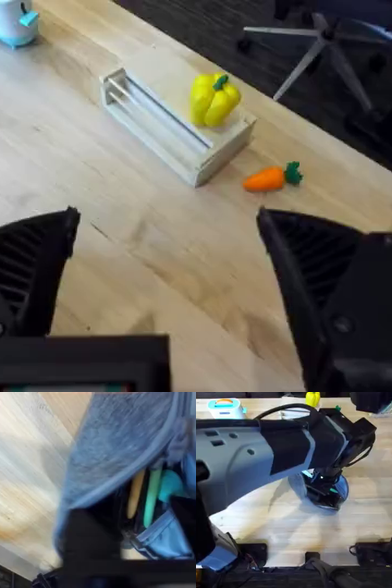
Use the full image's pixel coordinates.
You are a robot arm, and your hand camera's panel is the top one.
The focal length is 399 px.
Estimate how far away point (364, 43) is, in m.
1.791
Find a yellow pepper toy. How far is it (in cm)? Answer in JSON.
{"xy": [212, 98], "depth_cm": 46.0}
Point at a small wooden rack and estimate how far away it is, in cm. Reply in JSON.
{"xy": [181, 137], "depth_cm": 52.3}
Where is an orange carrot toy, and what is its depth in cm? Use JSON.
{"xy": [269, 178], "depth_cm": 51.4}
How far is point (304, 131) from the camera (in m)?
0.580
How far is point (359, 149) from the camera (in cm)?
158.2
